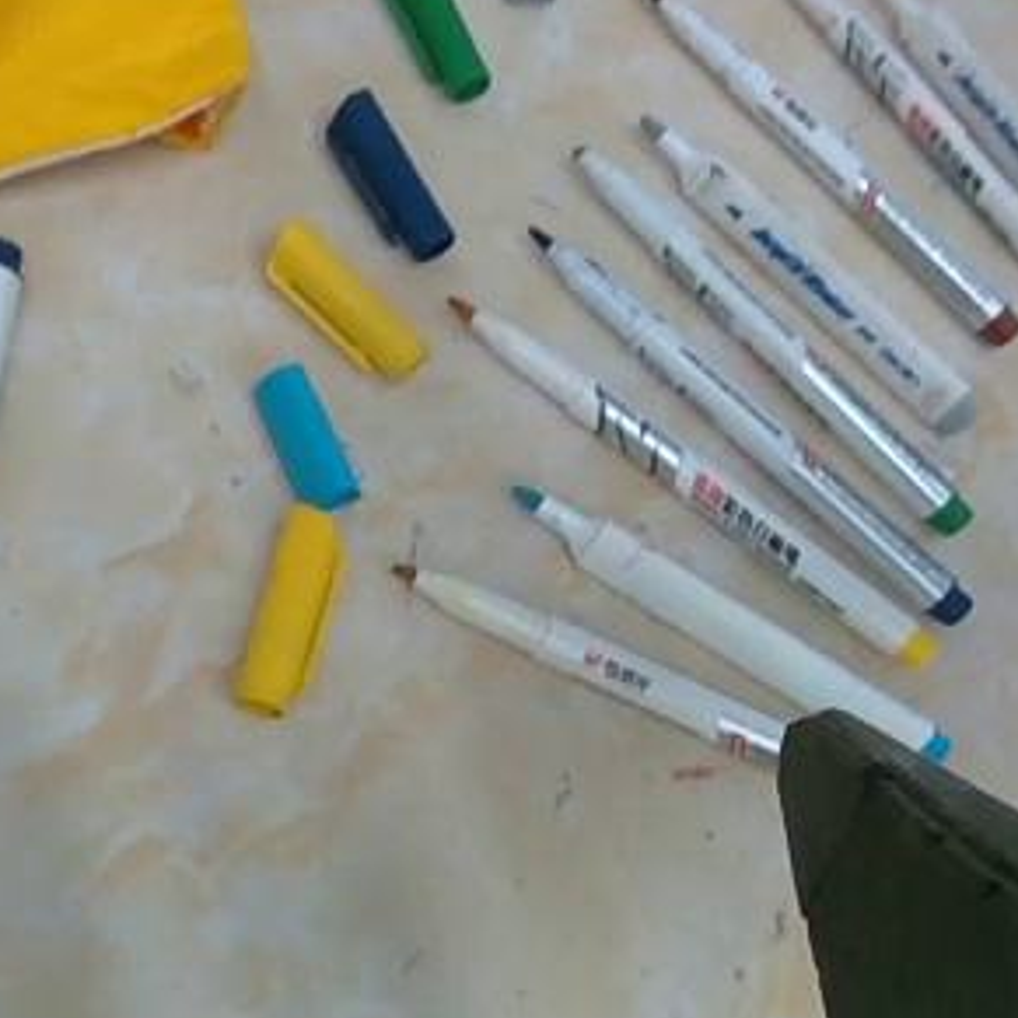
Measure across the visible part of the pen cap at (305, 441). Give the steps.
Actual size ≈ 3.2 cm
Opposite edges: (274, 371), (336, 508)
Size in pixels = √((336 - 274)² + (508 - 371)²) = 150 px
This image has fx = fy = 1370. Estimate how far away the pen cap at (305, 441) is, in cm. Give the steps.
Depth = focal length · actual size / size in pixels = 1370 · 3.2 / 150 = 29.2 cm
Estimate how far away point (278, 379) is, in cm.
28.3
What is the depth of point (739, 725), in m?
0.29
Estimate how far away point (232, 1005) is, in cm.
24.5
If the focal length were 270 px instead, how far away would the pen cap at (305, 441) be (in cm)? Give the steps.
Depth = focal length · actual size / size in pixels = 270 · 3.2 / 150 = 5.8 cm
